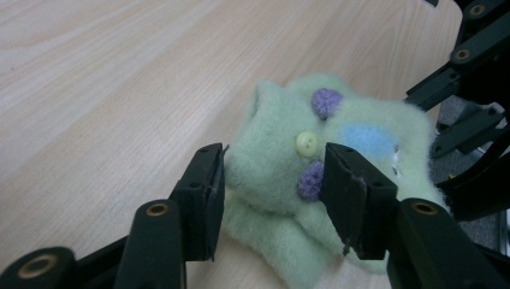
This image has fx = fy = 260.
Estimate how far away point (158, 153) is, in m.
0.140
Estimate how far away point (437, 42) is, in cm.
26.2
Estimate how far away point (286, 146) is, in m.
0.107
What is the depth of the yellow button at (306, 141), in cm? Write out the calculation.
Actual size ≈ 1.1 cm
Endpoints: (306, 131), (306, 157)
Size in the image = 157 − 131 = 26 px
Depth = focal length × actual size ÷ size in the image = 260 × 1.1 ÷ 26 = 11.0 cm
